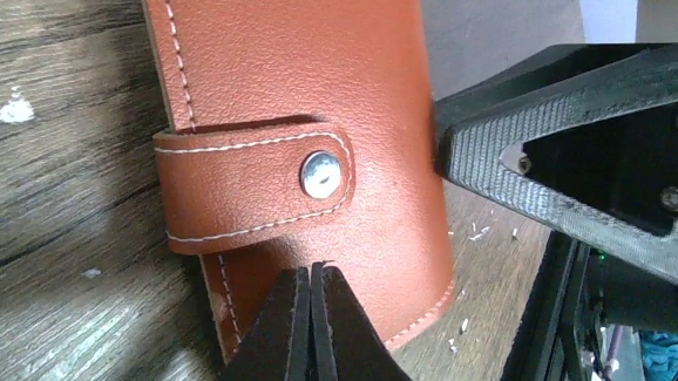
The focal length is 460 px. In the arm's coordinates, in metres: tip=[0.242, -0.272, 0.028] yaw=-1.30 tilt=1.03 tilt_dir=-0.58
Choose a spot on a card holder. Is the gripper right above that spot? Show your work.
Card holder: pixel (296, 152)
Going straight down, the gripper lands at: (243, 285)
Error right in the picture ≈ -0.011 m (measured parallel to the ground, though from here the point appears right of the landing spot)
Error up in the picture ≈ 0.029 m
Picture right, in the arm's axes = (cos(yaw), sin(yaw)) = (cos(-1.30), sin(-1.30)) = (0.267, -0.964)
Picture up, in the arm's axes = (-sin(yaw), cos(yaw)) = (0.964, 0.267)
Move = error right × picture right + error up × picture up = -0.011 × (0.267, -0.964) + 0.029 × (0.964, 0.267) = (0.025, 0.018) m
New position = tip + move = (0.242, -0.272) + (0.025, 0.018) = (0.267, -0.254) m
Length of the move = √(0.025² + 0.018²) = 0.031 m
Lined up (within 0.02 m)? 0.031 ≥ 0.02, so no
